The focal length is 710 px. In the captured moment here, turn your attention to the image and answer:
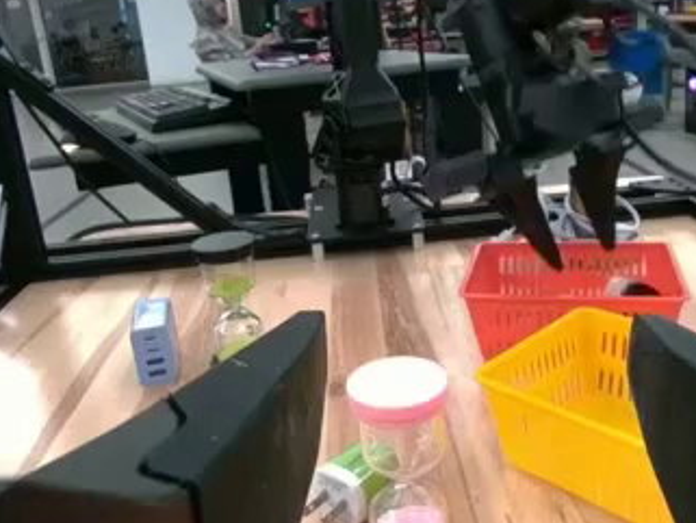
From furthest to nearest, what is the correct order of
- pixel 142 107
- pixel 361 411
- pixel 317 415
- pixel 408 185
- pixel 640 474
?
pixel 142 107
pixel 408 185
pixel 640 474
pixel 361 411
pixel 317 415

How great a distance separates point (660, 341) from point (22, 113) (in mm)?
912

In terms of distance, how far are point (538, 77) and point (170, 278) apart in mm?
437

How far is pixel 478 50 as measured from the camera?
495mm

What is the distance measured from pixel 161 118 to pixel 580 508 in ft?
3.507

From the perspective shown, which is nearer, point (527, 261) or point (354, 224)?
point (527, 261)

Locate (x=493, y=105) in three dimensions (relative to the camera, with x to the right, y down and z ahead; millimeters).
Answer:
(105, -112, 494)

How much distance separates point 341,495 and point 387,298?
0.964 feet

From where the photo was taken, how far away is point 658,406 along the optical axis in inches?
3.65

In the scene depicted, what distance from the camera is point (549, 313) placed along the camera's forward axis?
47.2cm

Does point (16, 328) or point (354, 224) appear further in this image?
point (354, 224)

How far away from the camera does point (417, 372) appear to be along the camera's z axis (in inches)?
12.16

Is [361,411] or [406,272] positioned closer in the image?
[361,411]

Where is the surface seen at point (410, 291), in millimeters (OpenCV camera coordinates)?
(59, 27, 644)

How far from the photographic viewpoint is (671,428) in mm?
89

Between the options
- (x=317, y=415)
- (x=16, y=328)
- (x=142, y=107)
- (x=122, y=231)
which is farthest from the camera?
(x=142, y=107)

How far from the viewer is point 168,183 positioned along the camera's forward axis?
786 millimetres

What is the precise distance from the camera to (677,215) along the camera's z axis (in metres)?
0.757

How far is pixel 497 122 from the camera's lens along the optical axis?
1.611 ft

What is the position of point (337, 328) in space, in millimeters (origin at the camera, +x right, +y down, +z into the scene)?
(-7, 55, 588)

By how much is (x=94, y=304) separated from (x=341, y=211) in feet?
0.857

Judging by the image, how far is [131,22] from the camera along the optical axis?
161.79 inches
